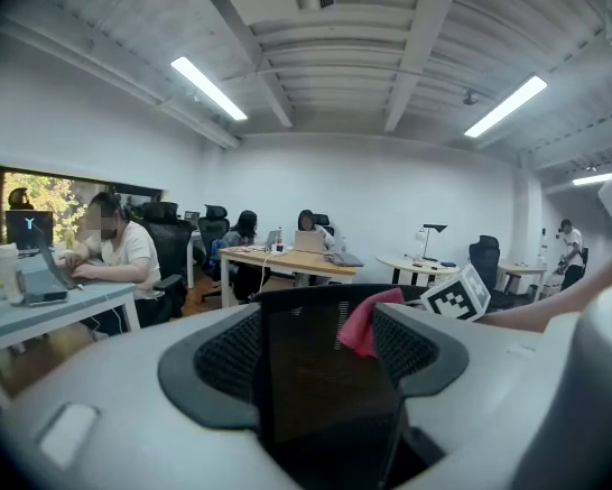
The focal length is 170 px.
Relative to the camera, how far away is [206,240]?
1.730 meters

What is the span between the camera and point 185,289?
1.126m

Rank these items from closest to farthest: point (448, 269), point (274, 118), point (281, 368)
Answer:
point (281, 368) < point (448, 269) < point (274, 118)

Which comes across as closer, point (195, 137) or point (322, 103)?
point (322, 103)

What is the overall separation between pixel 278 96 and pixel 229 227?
1859 millimetres

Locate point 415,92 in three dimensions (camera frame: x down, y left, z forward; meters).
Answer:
(-1.930, -1.387, 1.398)

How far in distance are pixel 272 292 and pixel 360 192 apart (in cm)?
243.7

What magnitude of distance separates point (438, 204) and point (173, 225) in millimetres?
3275

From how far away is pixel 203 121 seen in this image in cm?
190.5

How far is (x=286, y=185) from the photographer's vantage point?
2.657 metres

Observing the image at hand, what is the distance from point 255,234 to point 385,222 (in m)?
1.863

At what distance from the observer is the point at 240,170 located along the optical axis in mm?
2809

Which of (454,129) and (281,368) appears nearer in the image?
(281,368)

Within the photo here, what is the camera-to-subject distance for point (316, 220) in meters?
2.549

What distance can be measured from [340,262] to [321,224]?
1.289m

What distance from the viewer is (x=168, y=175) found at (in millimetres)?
2268

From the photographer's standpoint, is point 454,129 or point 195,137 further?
point 195,137

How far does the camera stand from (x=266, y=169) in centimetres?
270.0

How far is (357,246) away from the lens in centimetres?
254.9

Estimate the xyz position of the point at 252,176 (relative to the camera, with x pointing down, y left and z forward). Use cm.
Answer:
(-118.5, 95.0, 276.9)

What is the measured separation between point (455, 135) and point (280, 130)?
2970mm

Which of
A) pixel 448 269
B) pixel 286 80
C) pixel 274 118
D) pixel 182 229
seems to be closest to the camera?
pixel 182 229

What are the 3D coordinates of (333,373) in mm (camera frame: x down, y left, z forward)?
(279, -54, 321)
